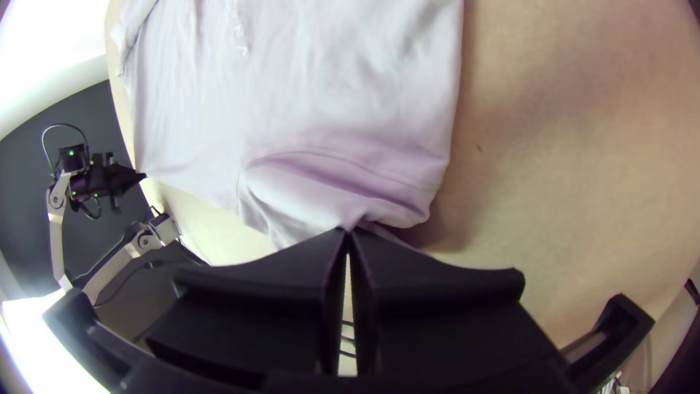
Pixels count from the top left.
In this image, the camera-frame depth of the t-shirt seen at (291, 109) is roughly 0.162 m.
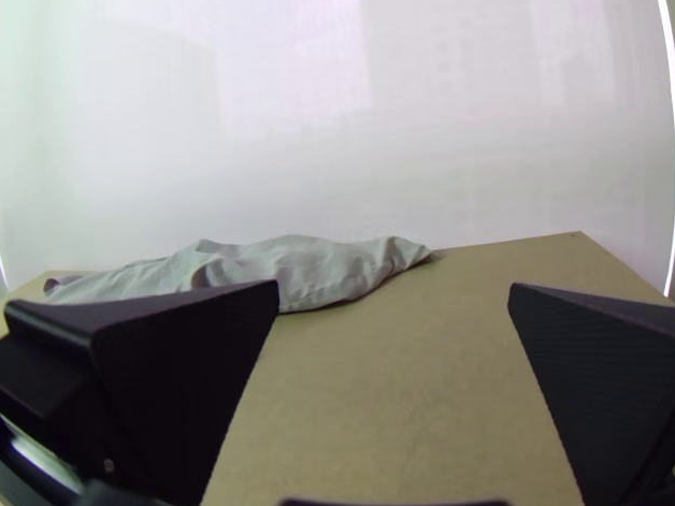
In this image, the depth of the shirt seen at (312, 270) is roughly 0.467 m.
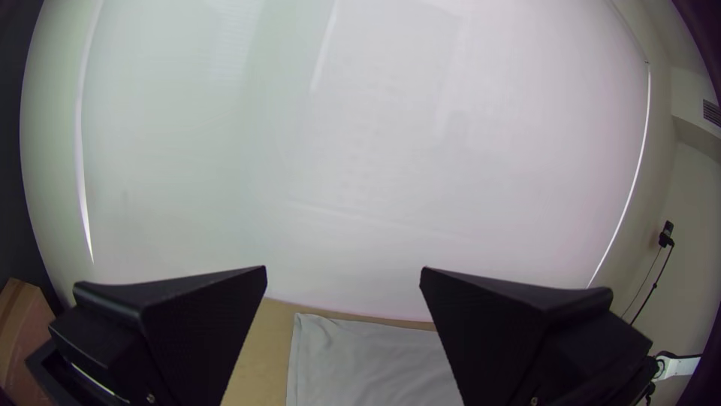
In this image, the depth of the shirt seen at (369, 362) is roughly 0.452 m.
